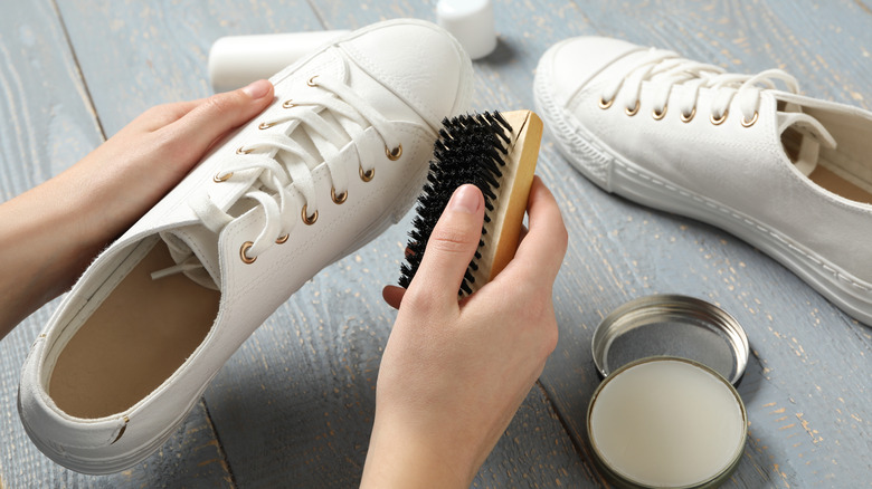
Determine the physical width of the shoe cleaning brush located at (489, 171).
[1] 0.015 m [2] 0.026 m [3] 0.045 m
3
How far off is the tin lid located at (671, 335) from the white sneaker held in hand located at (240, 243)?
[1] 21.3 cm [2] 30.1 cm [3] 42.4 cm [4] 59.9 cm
1
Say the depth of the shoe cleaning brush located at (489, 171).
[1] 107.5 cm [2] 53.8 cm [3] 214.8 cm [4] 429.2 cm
2
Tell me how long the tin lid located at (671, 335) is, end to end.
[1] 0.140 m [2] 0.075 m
2
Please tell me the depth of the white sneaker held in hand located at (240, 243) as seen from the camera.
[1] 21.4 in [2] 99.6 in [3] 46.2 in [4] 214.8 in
1
